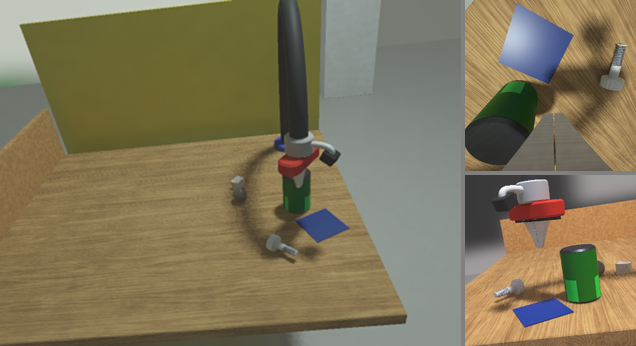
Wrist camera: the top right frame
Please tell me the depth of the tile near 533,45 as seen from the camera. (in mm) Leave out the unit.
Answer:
190
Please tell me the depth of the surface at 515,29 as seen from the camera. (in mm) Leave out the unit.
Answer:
181
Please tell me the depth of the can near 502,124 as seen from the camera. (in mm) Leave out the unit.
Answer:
118
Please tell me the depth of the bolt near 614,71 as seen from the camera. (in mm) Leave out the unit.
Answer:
186
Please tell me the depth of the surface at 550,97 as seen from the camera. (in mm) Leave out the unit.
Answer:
232
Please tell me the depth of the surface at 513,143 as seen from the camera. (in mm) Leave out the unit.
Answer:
129
